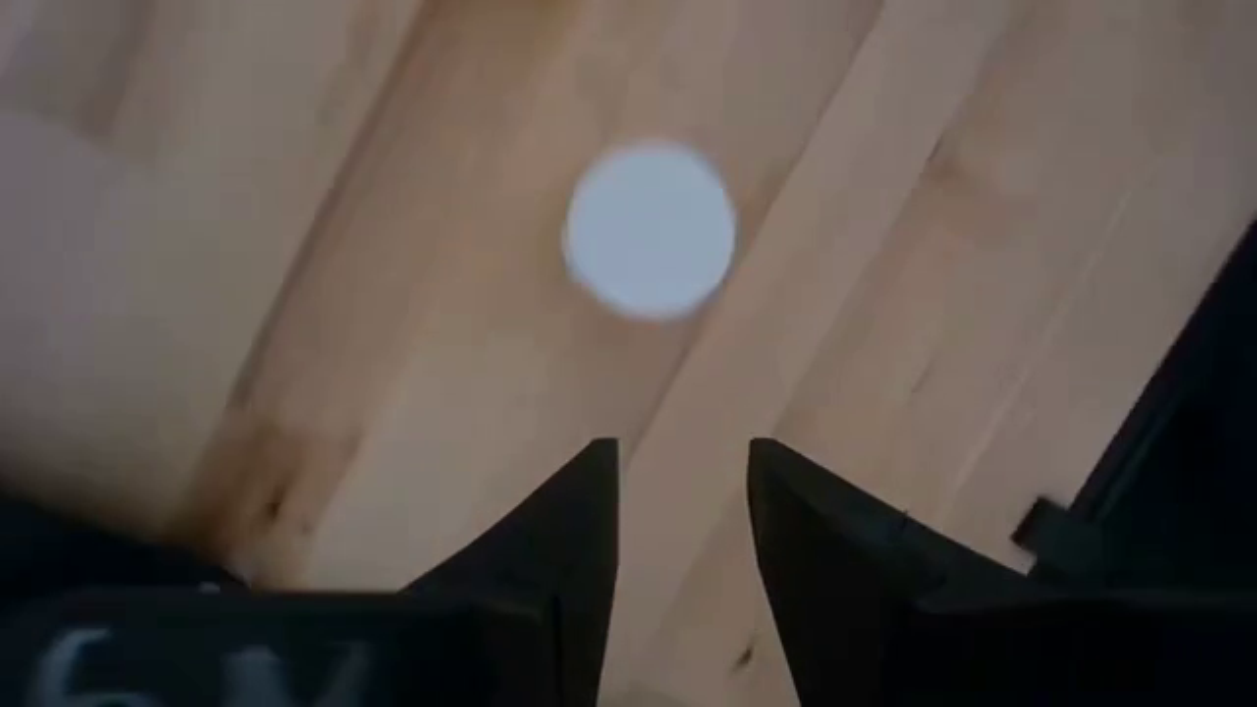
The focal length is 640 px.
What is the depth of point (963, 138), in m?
0.258
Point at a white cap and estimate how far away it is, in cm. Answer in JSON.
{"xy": [653, 228], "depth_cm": 17.3}
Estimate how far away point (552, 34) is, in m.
0.218
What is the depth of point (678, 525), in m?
0.267
